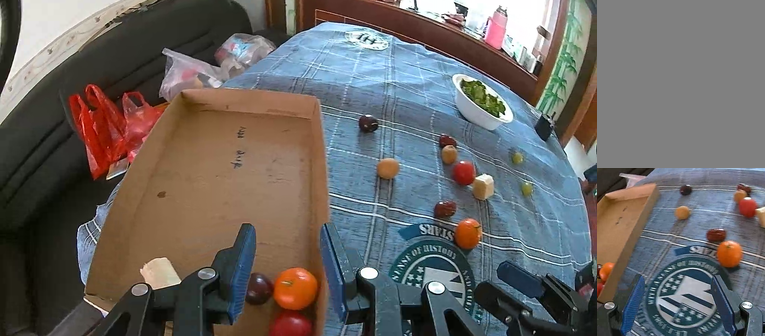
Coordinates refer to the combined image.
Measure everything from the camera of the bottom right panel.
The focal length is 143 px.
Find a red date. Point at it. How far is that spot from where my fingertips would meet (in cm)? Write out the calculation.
Where the fingertips would meet: at (677, 280), depth ≈ 12.9 cm
Red date: at (716, 234), depth ≈ 20.2 cm
Ahead = object depth - fingertip depth = 20.2 - 12.9 = 7.3 cm
Right of the fingertips ≈ 5.8 cm
Down from the fingertips ≈ -4.5 cm
Straight-line distance = √(ahead² + right² + down²) = √(7.3² + 5.8² + (-4.5)²) = 10.4 cm
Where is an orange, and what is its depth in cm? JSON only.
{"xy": [729, 254], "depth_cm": 16.3}
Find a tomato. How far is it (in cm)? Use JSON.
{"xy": [747, 207], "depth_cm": 20.2}
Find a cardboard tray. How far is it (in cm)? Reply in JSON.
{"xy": [617, 225], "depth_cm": 33.7}
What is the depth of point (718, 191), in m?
0.285
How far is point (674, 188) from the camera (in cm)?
36.0
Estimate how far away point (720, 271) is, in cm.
17.9
